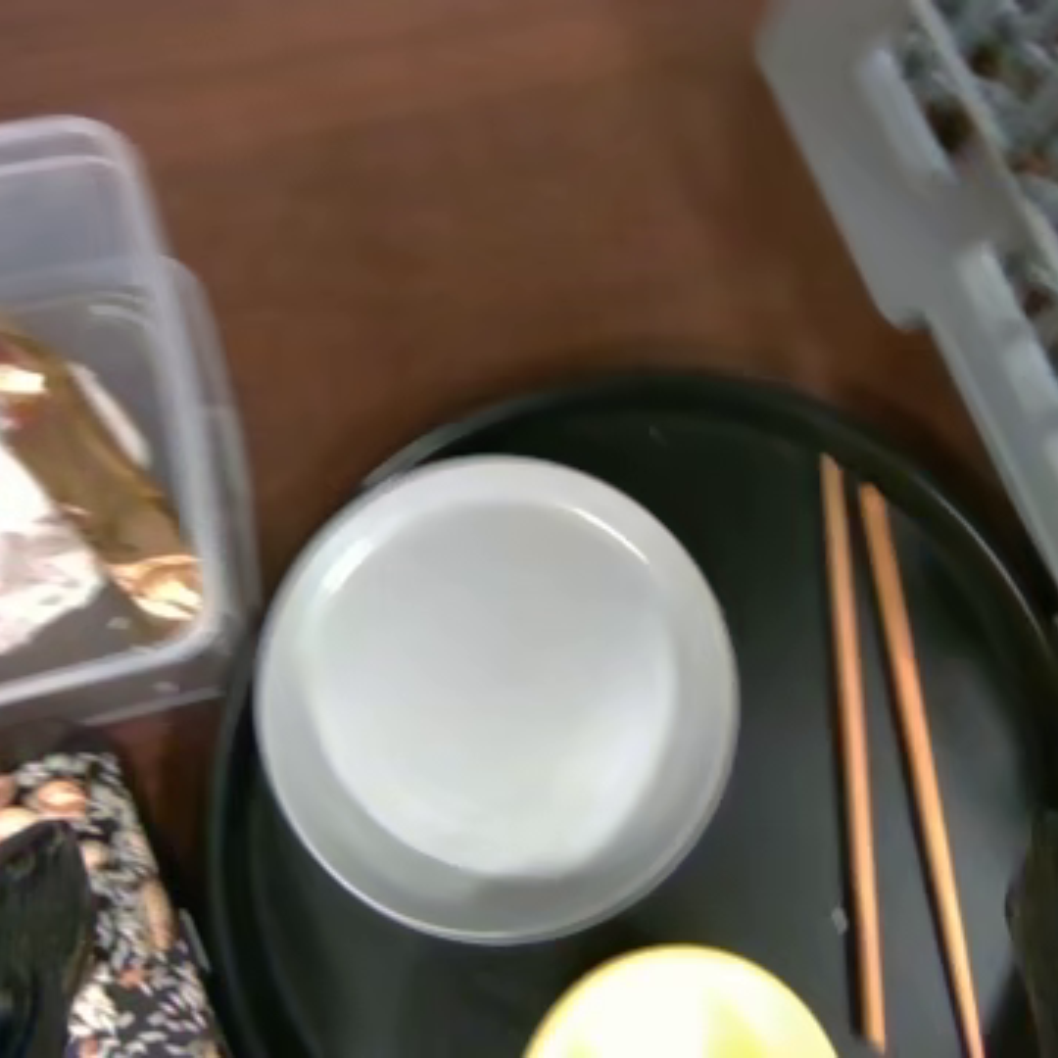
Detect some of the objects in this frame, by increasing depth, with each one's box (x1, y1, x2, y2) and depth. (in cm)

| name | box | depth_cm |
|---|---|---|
| white plate | [256, 458, 738, 943] | 39.4 |
| wooden chopstick | [820, 456, 888, 1052] | 42.1 |
| wooden chopstick | [858, 485, 985, 1058] | 42.3 |

